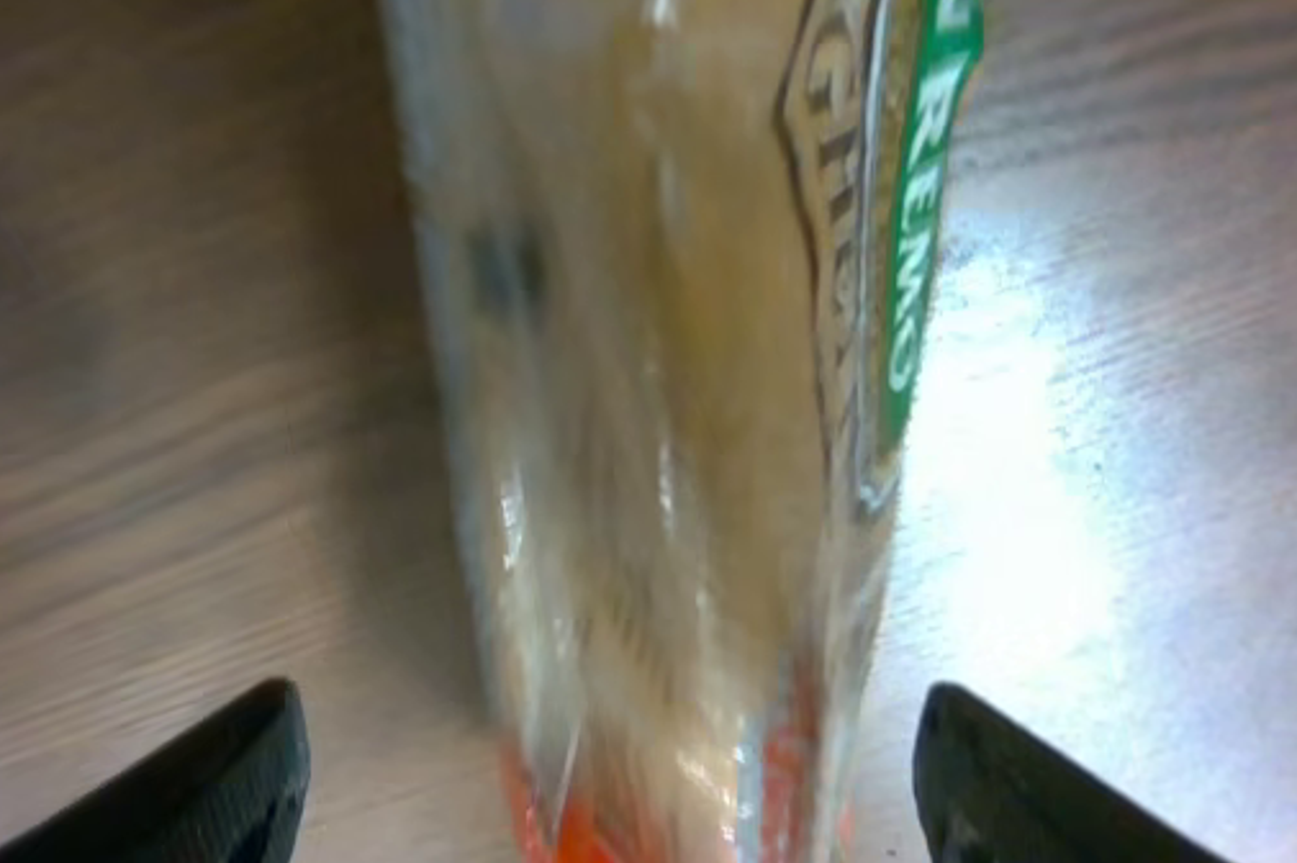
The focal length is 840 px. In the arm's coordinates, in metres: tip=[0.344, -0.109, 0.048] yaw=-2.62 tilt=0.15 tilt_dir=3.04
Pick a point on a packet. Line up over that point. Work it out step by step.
Packet: pixel (679, 116)
Going straight down, the gripper lands at: (567, 458)
Offset right in the picture ~ 0.013 m
Offset up in the picture ~ 0.059 m
Picture right, in the arm's axes = (cos(yaw), sin(yaw)) = (cos(-2.62), sin(-2.62)) = (-0.867, -0.498)
Picture up, in the arm's axes = (-sin(yaw), cos(yaw)) = (0.498, -0.867)
Move = offset right * picture right + offset up * picture up = 0.013 * (-0.867, -0.498) + 0.059 * (0.498, -0.867) = (0.018, -0.058) m
Goal = tip + move = (0.344, -0.109) + (0.018, -0.058) = (0.362, -0.167) m
Distance to move = sqrt(0.018**2 + (-0.058)**2) = 0.061 m
Lined up already (within 0.02 m)? 0.061 >= 0.02, so no
